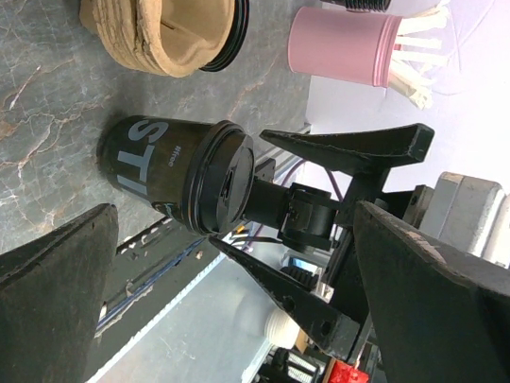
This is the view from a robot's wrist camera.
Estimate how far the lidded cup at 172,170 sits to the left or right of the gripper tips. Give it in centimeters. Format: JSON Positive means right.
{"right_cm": -4.4}

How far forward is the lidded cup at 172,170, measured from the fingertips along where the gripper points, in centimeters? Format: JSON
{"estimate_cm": 9.3}

